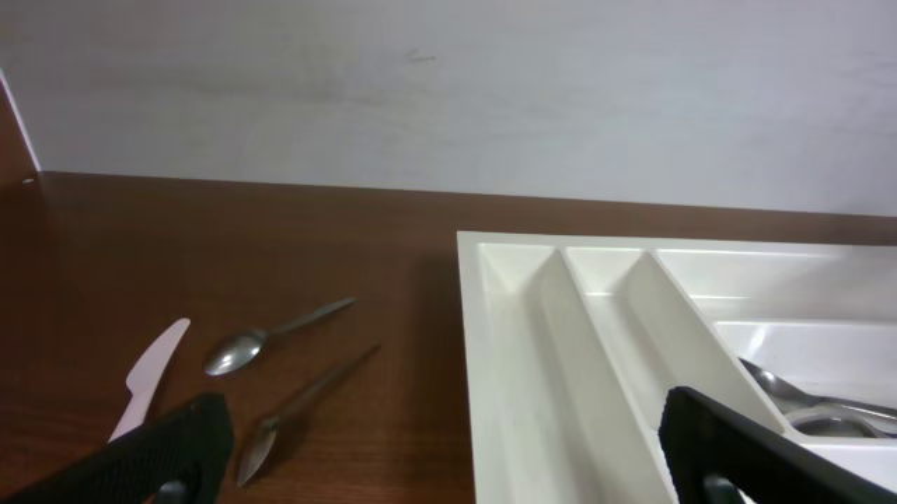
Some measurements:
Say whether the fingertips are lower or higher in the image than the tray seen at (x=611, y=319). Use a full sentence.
The fingertips are lower in the image.
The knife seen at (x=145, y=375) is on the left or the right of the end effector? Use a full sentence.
Aligning the TCP with the knife seen at (x=145, y=375) requires a shift to the left.
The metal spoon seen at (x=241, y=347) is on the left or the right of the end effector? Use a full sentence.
Aligning the TCP with the metal spoon seen at (x=241, y=347) requires a shift to the left.
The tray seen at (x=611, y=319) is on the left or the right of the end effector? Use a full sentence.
Aligning the TCP with the tray seen at (x=611, y=319) requires a shift to the right.
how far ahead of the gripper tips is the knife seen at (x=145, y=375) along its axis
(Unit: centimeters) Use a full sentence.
The axial distance from the jaws to the knife seen at (x=145, y=375) is 17.4 centimeters.
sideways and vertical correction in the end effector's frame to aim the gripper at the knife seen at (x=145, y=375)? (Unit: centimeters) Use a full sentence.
In the gripper's own frame, pointing the fingers straight at the knife seen at (x=145, y=375) calls for a shift of 21.3 centimeters left and 14.4 centimeters down.
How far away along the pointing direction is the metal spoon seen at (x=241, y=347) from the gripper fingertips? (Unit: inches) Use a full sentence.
Only counting the approach direction, the metal spoon seen at (x=241, y=347) is forward of the fingertip plane by 7.6 inches.
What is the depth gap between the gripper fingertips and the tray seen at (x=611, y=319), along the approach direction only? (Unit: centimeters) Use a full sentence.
The tray seen at (x=611, y=319) lies ahead of the gripper tips, along the gripper axis, by 26.8 centimeters.
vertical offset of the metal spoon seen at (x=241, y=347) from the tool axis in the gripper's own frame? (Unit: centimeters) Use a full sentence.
The up/down move of the end effector in its own frame that lines it up with the metal spoon seen at (x=241, y=347) is 13.3 centimeters down.
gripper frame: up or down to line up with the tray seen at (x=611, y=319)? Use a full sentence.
To aim directly at the tray seen at (x=611, y=319), the end effector must shift, in its own frame, down.
